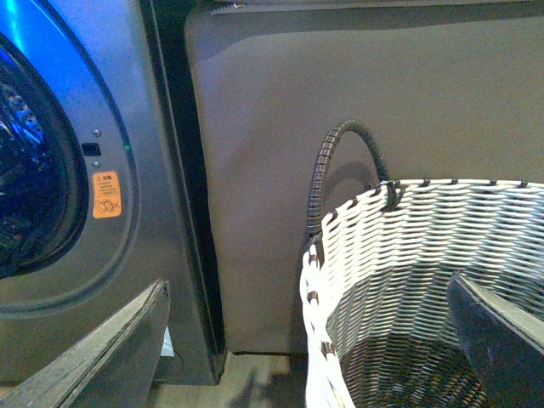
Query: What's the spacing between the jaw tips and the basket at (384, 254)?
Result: roughly 326 mm
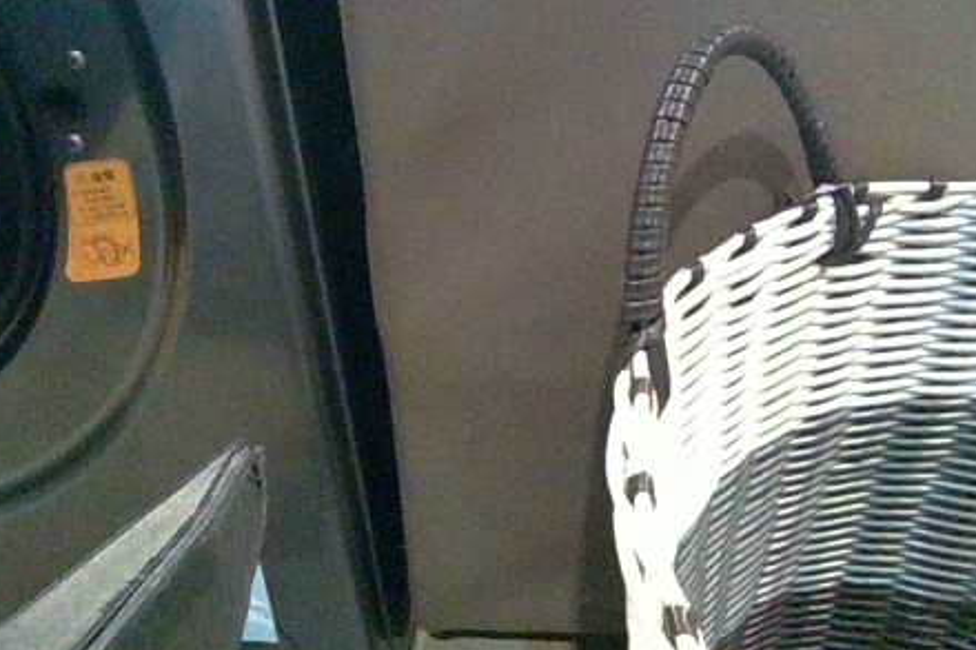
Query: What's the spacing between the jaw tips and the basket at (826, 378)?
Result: roughly 326 mm
